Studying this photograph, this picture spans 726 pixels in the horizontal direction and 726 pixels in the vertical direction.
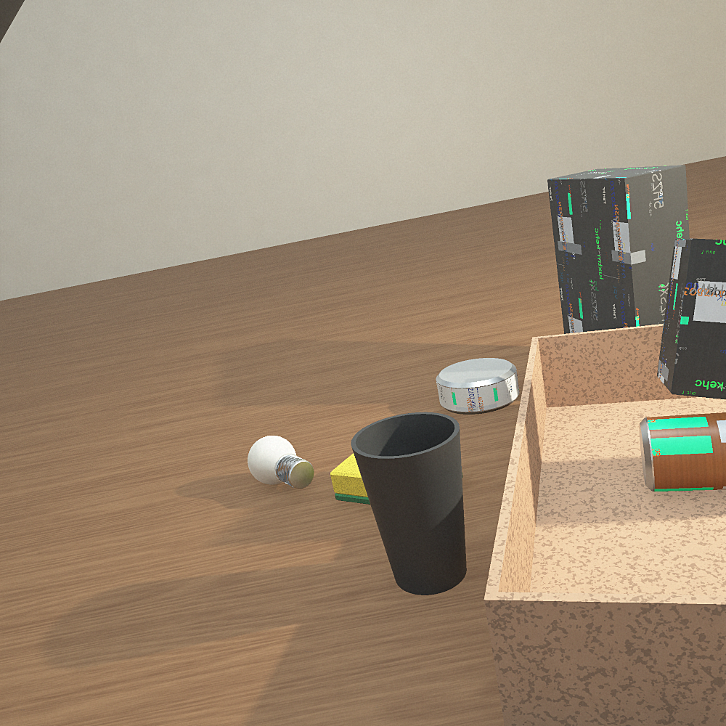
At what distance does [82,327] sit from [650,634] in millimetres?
1687

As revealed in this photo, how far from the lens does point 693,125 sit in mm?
2775

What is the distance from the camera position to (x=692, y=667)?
0.286m

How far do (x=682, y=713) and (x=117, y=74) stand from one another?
282.5cm

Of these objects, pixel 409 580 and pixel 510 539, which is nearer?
pixel 510 539

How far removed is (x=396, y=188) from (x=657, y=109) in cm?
109.1

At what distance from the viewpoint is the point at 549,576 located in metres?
0.426

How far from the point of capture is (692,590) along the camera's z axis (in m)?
0.389

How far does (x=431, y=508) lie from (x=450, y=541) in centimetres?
3.0

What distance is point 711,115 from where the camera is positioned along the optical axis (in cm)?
276.8

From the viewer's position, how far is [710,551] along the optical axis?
0.419 metres

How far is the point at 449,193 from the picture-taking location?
2.791m

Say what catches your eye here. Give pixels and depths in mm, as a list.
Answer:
- cup (417, 497): 408 mm
- box (616, 244): 642 mm

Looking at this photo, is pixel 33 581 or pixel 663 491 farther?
pixel 33 581

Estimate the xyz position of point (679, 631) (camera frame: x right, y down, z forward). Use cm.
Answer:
(13.0, 11.0, 28.2)

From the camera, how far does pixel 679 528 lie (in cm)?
44.8

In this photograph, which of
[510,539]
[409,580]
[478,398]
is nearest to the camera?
[510,539]

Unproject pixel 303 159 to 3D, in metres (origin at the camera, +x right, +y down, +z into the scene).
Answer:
(-0.234, -0.807, 2.721)
